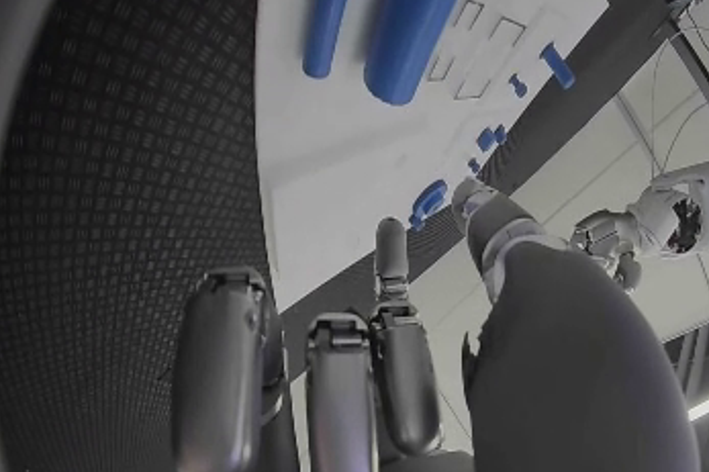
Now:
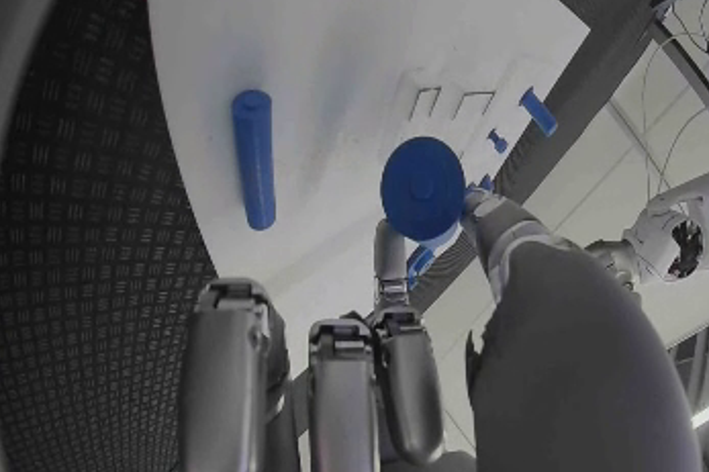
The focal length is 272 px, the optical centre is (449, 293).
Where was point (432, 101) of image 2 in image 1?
[474, 15]
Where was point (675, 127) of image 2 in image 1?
[680, 128]
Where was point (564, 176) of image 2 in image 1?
[568, 161]
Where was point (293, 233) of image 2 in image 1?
[332, 109]
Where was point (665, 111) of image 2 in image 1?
[672, 111]
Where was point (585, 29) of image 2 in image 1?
[605, 3]
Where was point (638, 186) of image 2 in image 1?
[640, 178]
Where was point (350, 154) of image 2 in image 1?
hidden
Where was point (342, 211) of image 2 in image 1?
[377, 105]
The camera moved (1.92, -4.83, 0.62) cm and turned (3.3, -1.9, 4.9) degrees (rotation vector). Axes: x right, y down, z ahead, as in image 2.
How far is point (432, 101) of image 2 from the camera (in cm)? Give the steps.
Match in image 1: (474, 15)
Lens distortion: too large to triangulate
Depth ≈ 14.3 cm
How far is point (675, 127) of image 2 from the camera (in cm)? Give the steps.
Match in image 1: (680, 128)
Lens distortion: too large to triangulate
Depth ≈ 95.4 cm
